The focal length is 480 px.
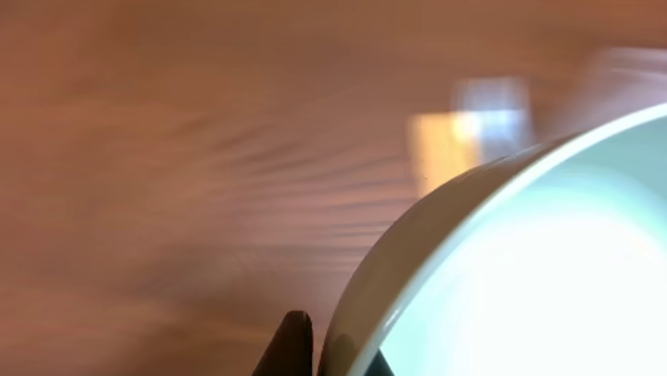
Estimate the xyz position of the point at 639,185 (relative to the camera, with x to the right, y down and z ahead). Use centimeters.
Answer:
(5.9, 0.0, 9.2)

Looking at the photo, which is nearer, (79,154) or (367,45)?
(79,154)

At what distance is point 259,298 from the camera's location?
305 millimetres

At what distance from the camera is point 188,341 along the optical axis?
11.42 inches

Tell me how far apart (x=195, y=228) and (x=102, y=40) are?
0.154m

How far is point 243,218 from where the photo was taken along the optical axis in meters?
0.317

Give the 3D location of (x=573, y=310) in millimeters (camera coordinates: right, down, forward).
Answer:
(49, 25, 100)

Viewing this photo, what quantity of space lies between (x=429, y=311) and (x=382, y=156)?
259 millimetres

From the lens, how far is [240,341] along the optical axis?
11.63 inches

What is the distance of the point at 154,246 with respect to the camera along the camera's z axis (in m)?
0.302

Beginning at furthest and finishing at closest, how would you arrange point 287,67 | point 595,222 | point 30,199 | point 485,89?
point 485,89
point 287,67
point 30,199
point 595,222

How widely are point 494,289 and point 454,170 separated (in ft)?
0.883

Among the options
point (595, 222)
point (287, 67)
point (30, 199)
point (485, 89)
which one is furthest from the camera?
point (485, 89)

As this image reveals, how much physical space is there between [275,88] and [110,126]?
0.117 meters

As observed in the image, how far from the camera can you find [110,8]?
1.125 ft

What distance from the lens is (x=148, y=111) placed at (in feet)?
1.069

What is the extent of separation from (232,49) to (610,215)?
1.008 ft

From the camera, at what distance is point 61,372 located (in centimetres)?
27.3

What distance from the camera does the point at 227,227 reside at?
0.314 meters

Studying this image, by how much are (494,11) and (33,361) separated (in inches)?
16.60

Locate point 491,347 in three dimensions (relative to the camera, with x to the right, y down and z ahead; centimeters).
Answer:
(3.2, 3.2, 9.8)

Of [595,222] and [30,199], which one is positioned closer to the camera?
[595,222]

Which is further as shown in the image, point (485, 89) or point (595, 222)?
point (485, 89)
